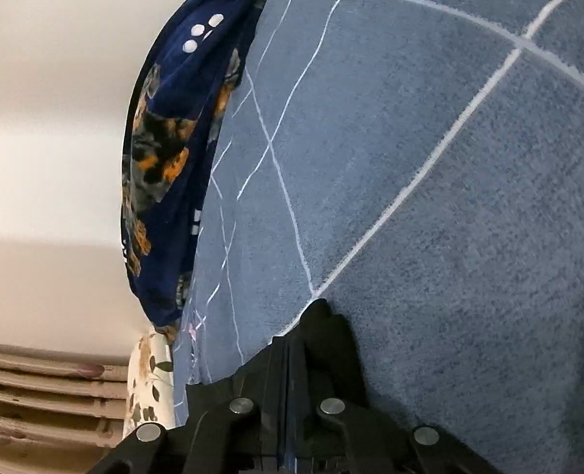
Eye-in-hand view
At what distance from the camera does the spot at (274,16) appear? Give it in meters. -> about 0.259 m
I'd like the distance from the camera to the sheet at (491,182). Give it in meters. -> about 0.059 m
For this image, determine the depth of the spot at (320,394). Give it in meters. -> about 0.079 m
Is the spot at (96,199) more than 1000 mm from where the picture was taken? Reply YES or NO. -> NO
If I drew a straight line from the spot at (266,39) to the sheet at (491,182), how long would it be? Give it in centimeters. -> about 29.4 cm
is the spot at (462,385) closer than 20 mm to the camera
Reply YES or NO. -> NO
